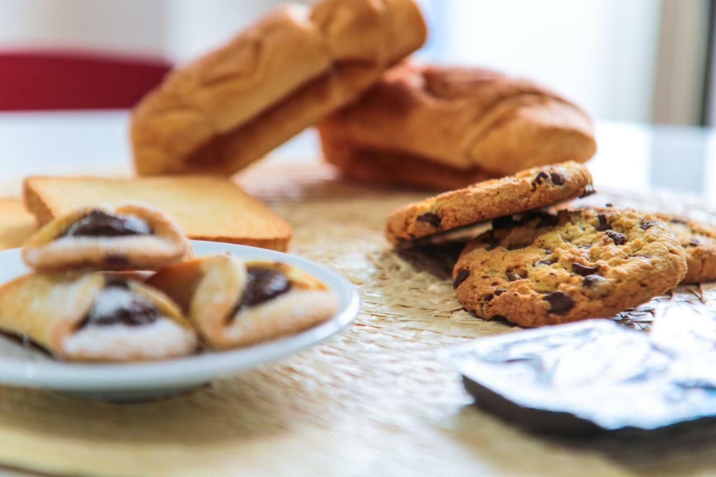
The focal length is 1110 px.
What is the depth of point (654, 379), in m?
0.30
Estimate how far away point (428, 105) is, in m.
0.59
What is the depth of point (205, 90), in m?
0.57
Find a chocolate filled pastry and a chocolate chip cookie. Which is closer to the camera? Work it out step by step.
Chocolate filled pastry: at (245, 298), depth ≈ 31.1 cm
Chocolate chip cookie: at (568, 265), depth ≈ 37.6 cm
Comparison: 31.1 < 37.6
Closer: chocolate filled pastry
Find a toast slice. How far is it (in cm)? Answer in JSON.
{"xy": [169, 197], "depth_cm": 50.4}
